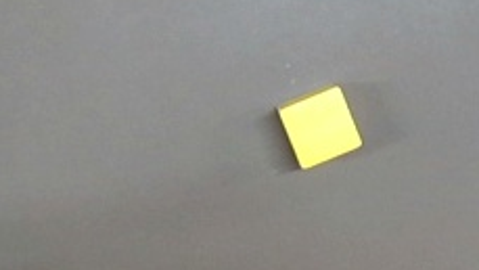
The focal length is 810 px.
Report the depth value at the yellow block. Report lengths in cm.

About 66 centimetres

Please work out how wide the yellow block is. Report lengths in cm.

About 5 centimetres

